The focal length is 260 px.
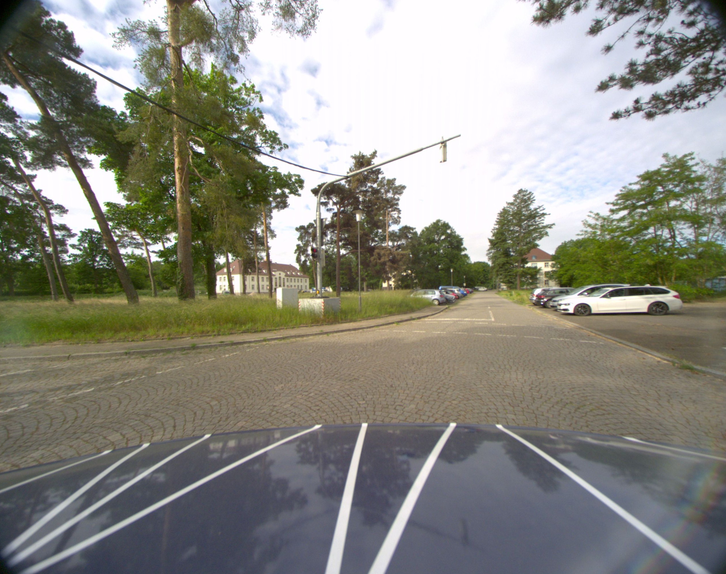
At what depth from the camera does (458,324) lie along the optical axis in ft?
40.7

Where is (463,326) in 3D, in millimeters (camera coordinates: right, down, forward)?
(4546, 1786, 11786)

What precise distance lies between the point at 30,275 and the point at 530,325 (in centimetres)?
10563

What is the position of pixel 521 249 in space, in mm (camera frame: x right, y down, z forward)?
(43504, -10172, 71817)

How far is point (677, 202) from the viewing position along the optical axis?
1932cm

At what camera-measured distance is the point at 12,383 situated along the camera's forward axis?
17.0 feet

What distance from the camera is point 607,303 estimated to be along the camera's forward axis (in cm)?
1278

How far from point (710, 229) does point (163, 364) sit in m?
31.3

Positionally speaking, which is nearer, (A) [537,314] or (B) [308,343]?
(B) [308,343]

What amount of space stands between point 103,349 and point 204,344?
2671 mm

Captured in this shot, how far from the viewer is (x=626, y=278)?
708 inches

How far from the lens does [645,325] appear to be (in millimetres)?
10781

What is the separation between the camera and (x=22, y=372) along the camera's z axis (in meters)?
6.08

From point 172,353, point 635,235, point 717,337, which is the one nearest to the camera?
point 172,353

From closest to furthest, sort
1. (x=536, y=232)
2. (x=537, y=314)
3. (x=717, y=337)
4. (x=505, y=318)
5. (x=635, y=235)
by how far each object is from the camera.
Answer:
1. (x=717, y=337)
2. (x=505, y=318)
3. (x=537, y=314)
4. (x=635, y=235)
5. (x=536, y=232)

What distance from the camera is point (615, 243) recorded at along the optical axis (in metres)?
19.0

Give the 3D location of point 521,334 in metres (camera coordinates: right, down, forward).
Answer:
(5.86, 1.76, 9.60)

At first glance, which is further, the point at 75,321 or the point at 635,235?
the point at 635,235

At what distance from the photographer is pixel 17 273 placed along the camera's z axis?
66104 mm

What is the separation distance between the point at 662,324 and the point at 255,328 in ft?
54.5

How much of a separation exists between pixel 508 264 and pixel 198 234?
80.1 metres

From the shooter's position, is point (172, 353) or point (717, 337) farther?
point (717, 337)

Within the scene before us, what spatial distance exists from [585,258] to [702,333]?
15.9 metres
